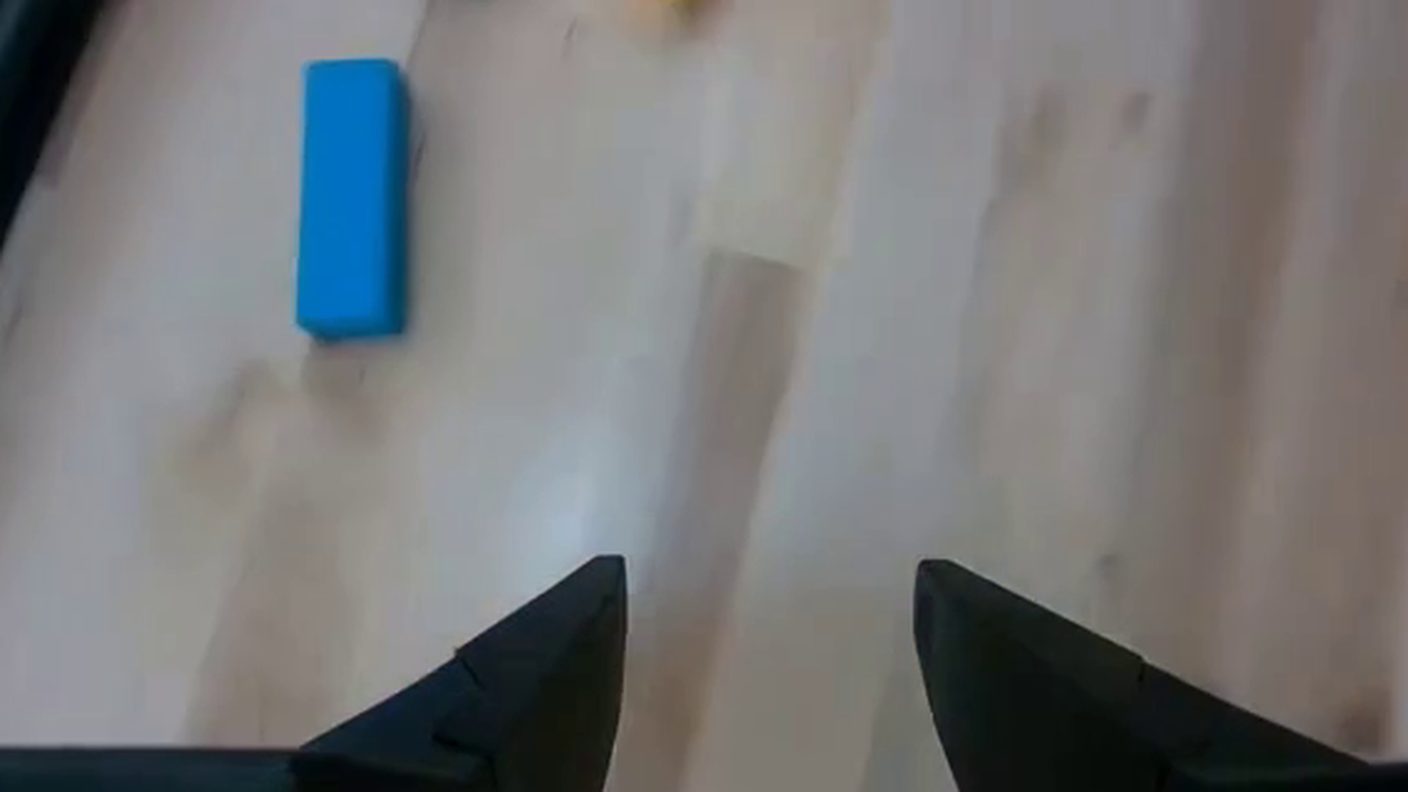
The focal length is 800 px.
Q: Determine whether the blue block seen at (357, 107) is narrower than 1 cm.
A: no
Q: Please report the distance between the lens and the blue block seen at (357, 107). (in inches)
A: around 8.5 in
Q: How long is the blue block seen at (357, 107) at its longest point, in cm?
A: around 7.7 cm
